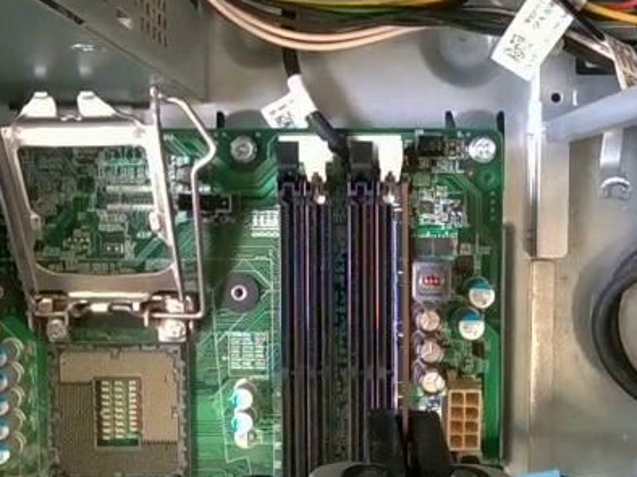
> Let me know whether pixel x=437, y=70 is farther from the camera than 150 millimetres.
Yes.
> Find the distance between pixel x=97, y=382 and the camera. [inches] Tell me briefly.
Looking through the camera, pixel x=97, y=382 is about 7.8 inches away.
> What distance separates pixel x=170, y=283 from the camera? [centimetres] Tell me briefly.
In this image, the depth of pixel x=170, y=283 is roughly 19.2 centimetres.
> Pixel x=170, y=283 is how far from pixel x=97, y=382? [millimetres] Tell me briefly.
The distance of pixel x=97, y=382 from pixel x=170, y=283 is about 39 millimetres.
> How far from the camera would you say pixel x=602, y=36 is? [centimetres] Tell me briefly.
The distance from the camera to pixel x=602, y=36 is 15.8 centimetres.
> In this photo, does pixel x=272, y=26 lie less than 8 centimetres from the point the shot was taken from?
No.
